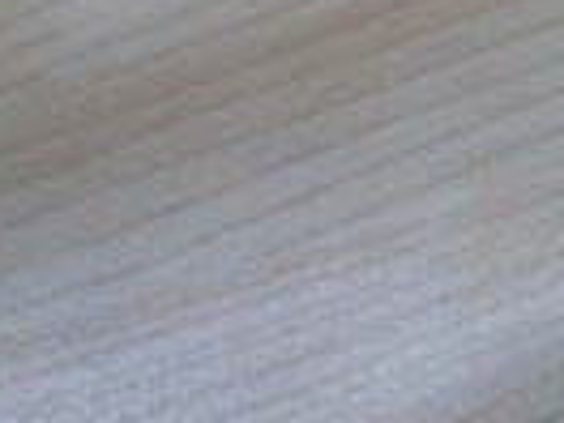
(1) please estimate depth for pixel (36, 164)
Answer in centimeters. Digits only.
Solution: 11.2
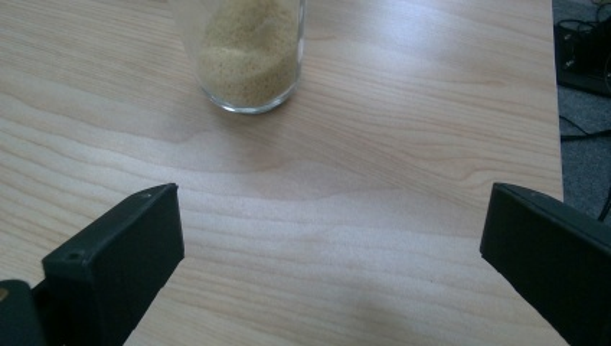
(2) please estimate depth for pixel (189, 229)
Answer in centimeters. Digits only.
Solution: 15.0
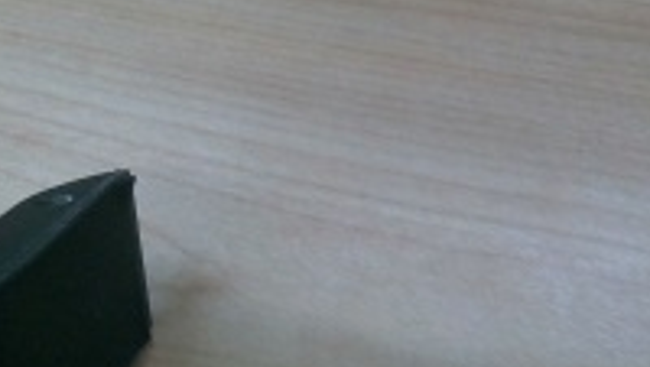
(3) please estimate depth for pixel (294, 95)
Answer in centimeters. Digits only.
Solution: 11.4
